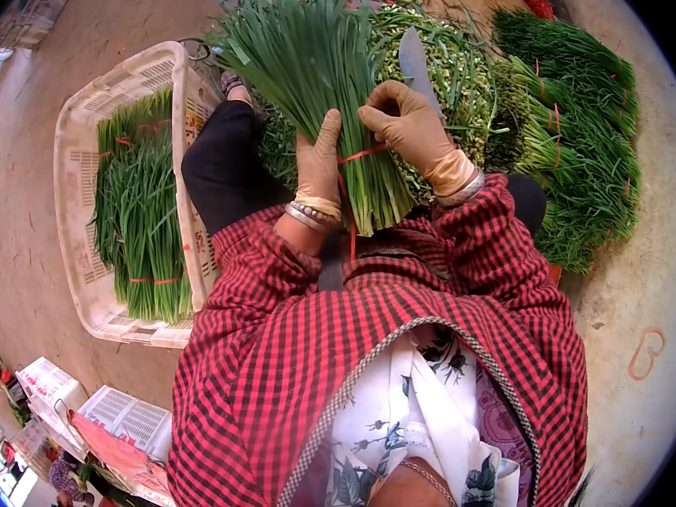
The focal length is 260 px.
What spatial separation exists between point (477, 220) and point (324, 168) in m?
0.179

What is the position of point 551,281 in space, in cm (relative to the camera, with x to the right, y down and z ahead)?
(26.8, 3.3, 24.1)

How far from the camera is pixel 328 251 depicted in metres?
0.374

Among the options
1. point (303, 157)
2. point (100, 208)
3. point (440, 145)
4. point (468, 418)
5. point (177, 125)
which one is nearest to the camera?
point (468, 418)

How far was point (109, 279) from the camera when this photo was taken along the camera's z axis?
0.582m

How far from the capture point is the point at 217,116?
0.496m

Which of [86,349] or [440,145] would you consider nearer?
[440,145]

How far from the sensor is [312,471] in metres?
0.116

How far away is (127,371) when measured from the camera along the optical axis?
3.001ft

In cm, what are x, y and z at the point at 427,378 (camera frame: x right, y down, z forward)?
(7.2, 9.6, 17.7)

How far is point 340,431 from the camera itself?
0.150 metres

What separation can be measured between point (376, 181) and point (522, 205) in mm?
269

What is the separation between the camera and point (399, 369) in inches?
7.31

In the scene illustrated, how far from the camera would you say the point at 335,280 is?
1.047 feet

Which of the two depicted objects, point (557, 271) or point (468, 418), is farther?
point (557, 271)

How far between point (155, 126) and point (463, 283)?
2.531 feet

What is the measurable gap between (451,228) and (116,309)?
902mm

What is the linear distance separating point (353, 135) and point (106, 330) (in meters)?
0.745

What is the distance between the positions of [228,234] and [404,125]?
306 millimetres

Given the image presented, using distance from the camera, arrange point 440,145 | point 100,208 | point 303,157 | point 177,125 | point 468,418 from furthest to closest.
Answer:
point 100,208, point 177,125, point 303,157, point 440,145, point 468,418

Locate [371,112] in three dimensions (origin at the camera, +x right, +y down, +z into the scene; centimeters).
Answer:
(3.9, -15.2, 25.0)

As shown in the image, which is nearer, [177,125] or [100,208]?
[177,125]

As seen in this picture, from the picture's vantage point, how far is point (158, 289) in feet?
1.707
